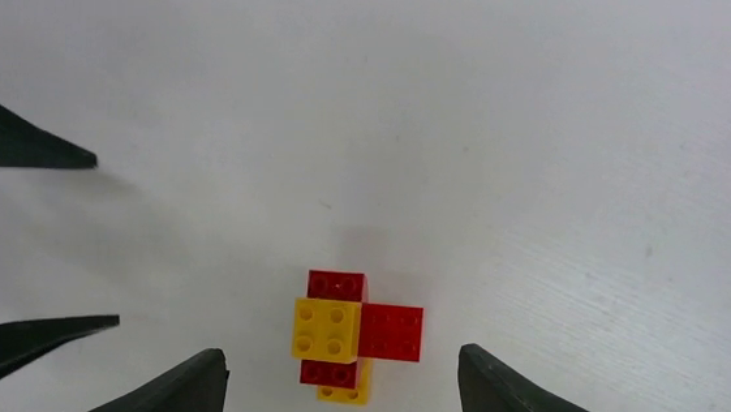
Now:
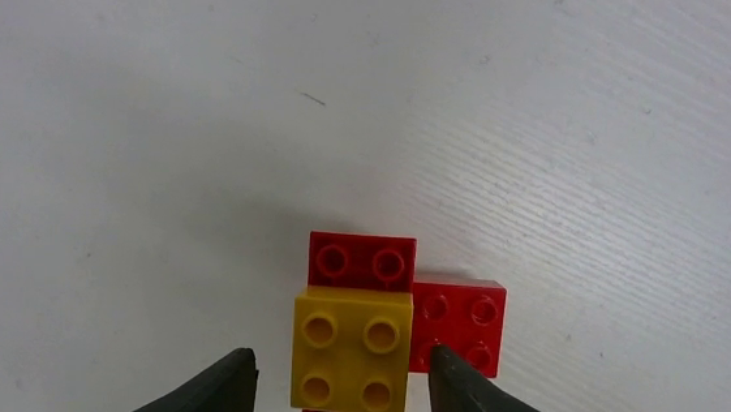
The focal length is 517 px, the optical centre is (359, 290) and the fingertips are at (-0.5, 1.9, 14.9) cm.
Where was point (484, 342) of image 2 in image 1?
[409, 338]
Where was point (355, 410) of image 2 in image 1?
[323, 357]
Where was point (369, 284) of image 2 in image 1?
[337, 295]
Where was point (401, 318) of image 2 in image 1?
[348, 309]
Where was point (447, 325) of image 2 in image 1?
[387, 327]
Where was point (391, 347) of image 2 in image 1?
[340, 323]
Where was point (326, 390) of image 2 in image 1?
[308, 345]
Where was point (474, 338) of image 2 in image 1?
[404, 335]
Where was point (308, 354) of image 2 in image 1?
[301, 327]
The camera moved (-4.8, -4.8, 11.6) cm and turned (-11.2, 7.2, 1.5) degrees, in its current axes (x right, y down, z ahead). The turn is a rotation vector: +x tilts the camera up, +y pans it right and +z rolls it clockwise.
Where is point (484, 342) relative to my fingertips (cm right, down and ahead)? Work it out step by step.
Same point in image 1: (409, 338)
Lens distortion: small
With the camera's turn undone = (409, 338) rotated by (11.2, -7.2, -1.5) degrees = (344, 236)
Shift in x = 344 - 484 = -140 px
Pixels from centre = 344 - 359 = -15 px
Depth = (focal length * move right - pixels from centre * move ahead) / shift = (517 * (-4.8) - (-15) * 11.6) / (-140) = (-2481.6 - (-174)) / (-140) = -2307.6 / (-140) = 16.5 cm
Right of the camera = (x - centre x) * depth / focal length = (484 - 359) * 16.5 / 517 = 4.0 cm
Down from the camera = (y - centre y) * depth / focal length = (342 - 290) * 16.5 / 517 = 1.7 cm
From the fingertips = (right, down, depth) - fingertips = (4.0, 1.7, 16.5) - (-0.5, 1.9, 14.9) = (4.5, -0.2, 1.6) cm
Would the fingertips close on that exact spot? maybe
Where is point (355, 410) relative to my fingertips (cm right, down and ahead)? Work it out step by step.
Same point in image 1: (323, 357)
Lens distortion: small
With the camera's turn undone = (323, 357) rotated by (11.2, -7.2, -1.5) degrees = (257, 257)
Shift in y = 257 - 410 = -153 px
Pixels from centre = 257 - 290 = -33 px
Depth = (focal length * move down - pixels from centre * move ahead) / shift = (517 * (-4.8) - (-33) * 11.6) / (-153) = (-2481.6 - (-382.8)) / (-153) = -2098.8 / (-153) = 13.7 cm
Right of the camera = (x - centre x) * depth / focal length = (355 - 359) * 13.7 / 517 = -0.1 cm
Down from the camera = (y - centre y) * depth / focal length = (410 - 290) * 13.7 / 517 = 3.2 cm
From the fingertips = (right, down, depth) - fingertips = (-0.1, 3.2, 13.7) - (-0.5, 1.9, 14.9) = (0.4, 1.3, -1.2) cm
Would the fingertips close on that exact spot? yes
